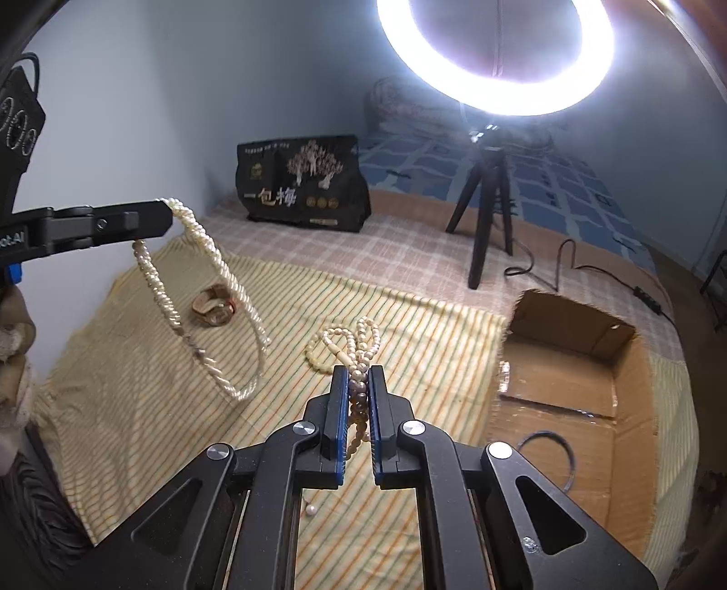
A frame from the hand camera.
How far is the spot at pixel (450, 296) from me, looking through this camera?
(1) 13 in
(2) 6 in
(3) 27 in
1
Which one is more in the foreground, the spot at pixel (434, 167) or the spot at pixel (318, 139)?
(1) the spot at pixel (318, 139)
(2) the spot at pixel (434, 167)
1
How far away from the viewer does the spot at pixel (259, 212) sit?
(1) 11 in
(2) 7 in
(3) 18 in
3
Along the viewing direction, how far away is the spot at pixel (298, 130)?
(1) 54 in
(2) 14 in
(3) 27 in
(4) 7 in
3
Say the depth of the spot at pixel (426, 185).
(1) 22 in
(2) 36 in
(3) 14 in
1
